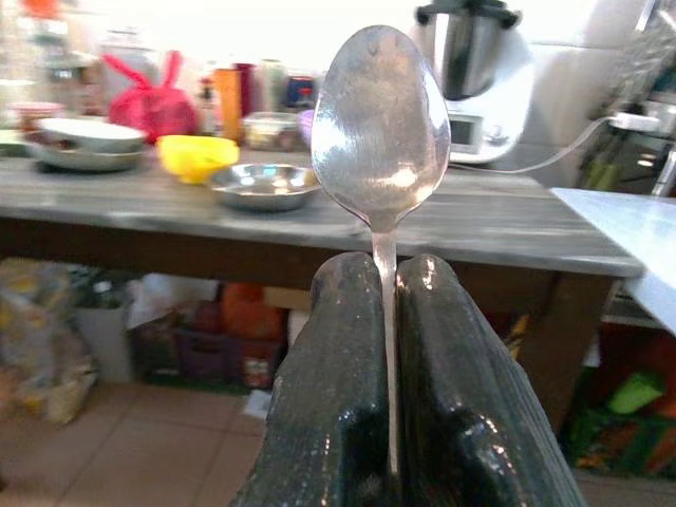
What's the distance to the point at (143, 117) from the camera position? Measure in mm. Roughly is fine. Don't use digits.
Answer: Eight hundred forty-three millimetres
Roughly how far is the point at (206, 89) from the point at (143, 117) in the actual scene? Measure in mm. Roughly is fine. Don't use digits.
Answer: One hundred fifty-seven millimetres
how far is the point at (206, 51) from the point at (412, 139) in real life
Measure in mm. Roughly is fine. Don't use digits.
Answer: One thousand one hundred twenty-four millimetres
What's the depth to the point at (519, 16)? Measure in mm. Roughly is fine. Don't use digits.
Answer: Eight hundred sixteen millimetres
